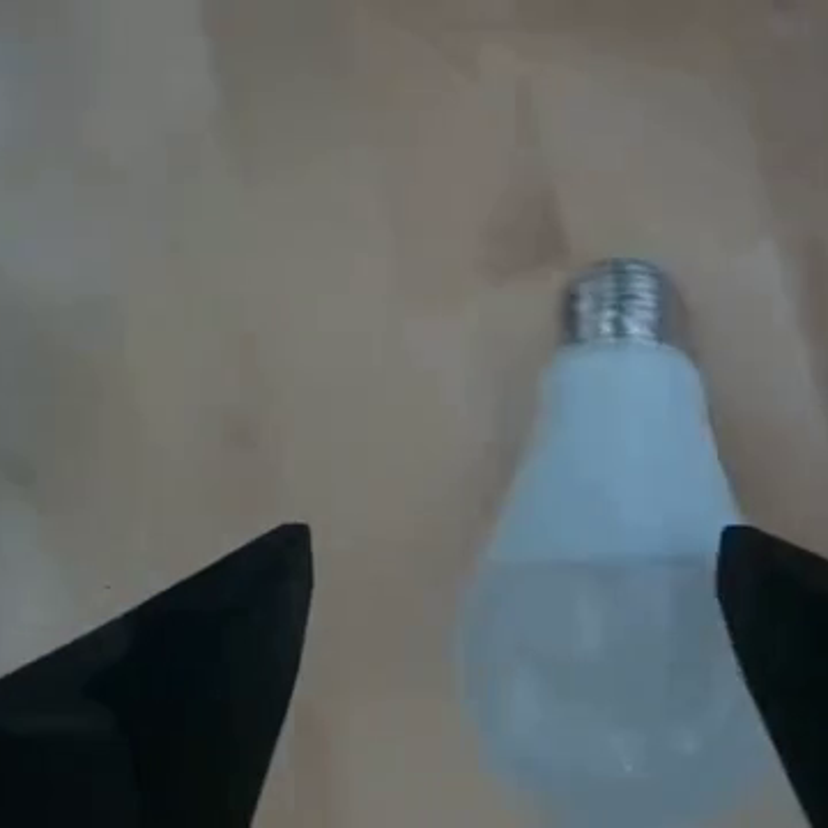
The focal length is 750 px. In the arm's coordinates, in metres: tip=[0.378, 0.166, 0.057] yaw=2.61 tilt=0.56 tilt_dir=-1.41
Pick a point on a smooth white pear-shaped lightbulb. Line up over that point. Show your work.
Smooth white pear-shaped lightbulb: at (610, 518)
Where the gripper would land: (585, 521)
Gap right in the picture ≈ 0.005 m
Gap up in the picture ≈ 0.001 m
Picture right, in the arm's axes = (cos(yaw), sin(yaw)) = (cos(2.61), sin(2.61)) = (-0.862, 0.507)
Picture up, in the arm's axes = (-sin(yaw), cos(yaw)) = (-0.507, -0.862)
Move = gap right × picture right + gap up × picture up = 0.005 × (-0.862, 0.507) + 0.001 × (-0.507, -0.862) = (-0.005, 0.002) m
Target = tip + move = (0.378, 0.166) + (-0.005, 0.002) = (0.373, 0.168) m
Length of the move = √((-0.005)² + 0.002²) = 0.005 m
Lined up before moving (within 0.02 m)? 0.005 < 0.02, so yes
